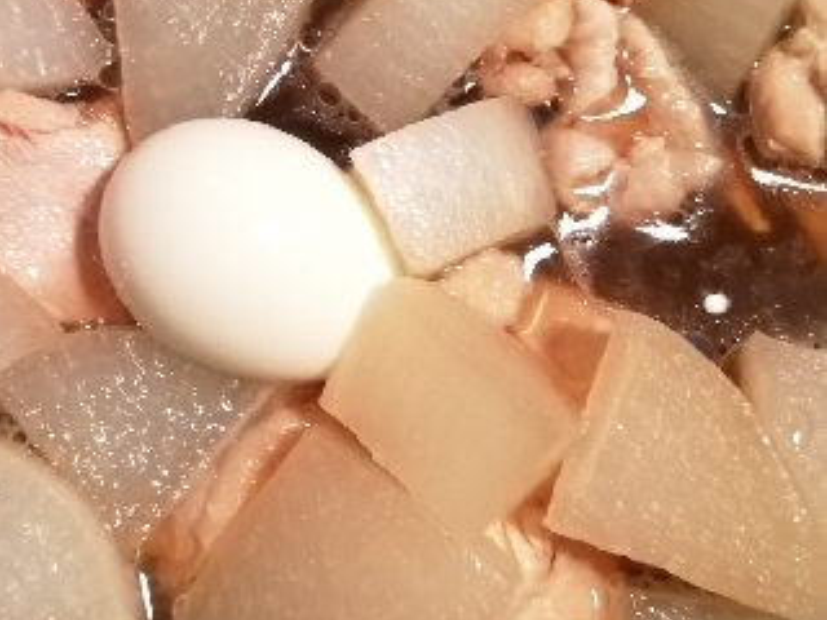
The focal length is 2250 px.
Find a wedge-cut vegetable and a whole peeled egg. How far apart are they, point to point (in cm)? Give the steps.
Wedge-cut vegetable: pixel (342, 572), depth ≈ 37.7 cm
Whole peeled egg: pixel (241, 249), depth ≈ 38.0 cm
Difference in the image plane ≈ 5.7 cm
Depth difference = 38.0 − 37.7 = 0.3 cm
Total distance = √(difference in the image plane² + depth difference²) = √(5.7² + 0.3²) = 5.7 cm
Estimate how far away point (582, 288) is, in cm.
41.9
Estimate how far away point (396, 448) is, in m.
0.378
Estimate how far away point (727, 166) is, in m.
0.428
